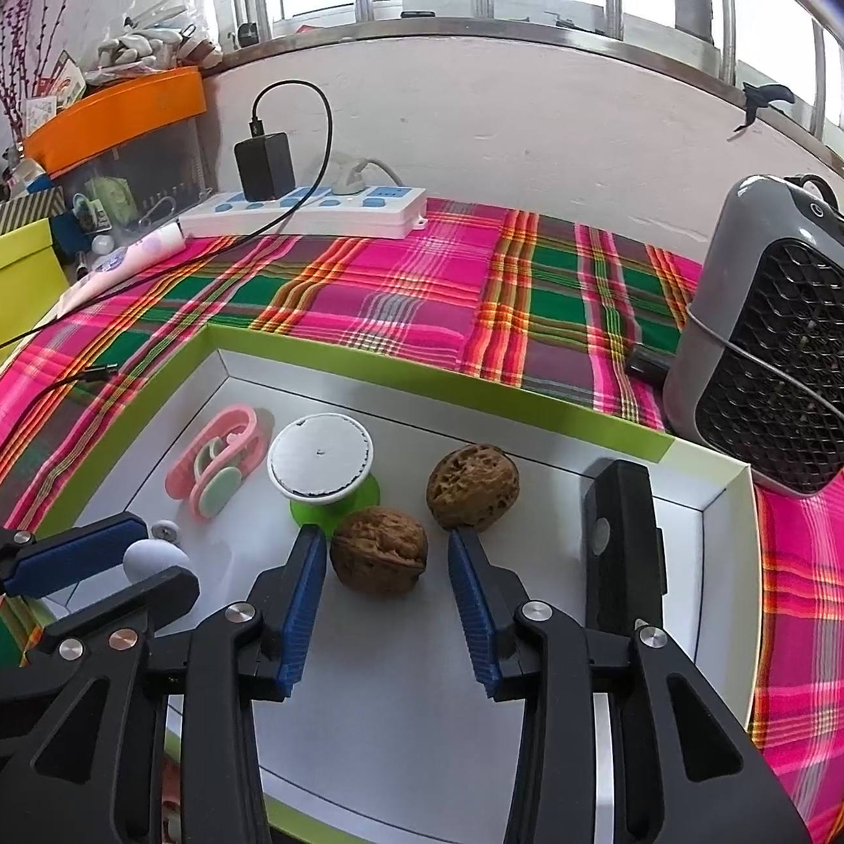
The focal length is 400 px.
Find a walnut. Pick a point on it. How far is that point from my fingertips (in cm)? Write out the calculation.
Where the fingertips would meet: pixel (386, 545), depth: about 12.9 cm
Walnut: pixel (474, 485), depth: about 11.9 cm
Forward = object depth - fingertip depth = 11.9 - 12.9 = -1.0 cm
Right of the fingertips: about 2.7 cm
Down from the fingertips: about -2.1 cm
Total distance = sqrt(forward^2 + right^2 + down^2) = sqrt((-1.0)^2 + 2.7^2 + (-2.1)^2) = 3.6 cm
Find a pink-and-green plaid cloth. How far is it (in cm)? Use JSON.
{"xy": [524, 300], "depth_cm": 23.2}
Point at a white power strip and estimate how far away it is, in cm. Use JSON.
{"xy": [377, 212], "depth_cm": 28.2}
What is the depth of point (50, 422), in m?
0.193
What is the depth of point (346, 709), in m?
0.101
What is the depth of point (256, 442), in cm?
15.6
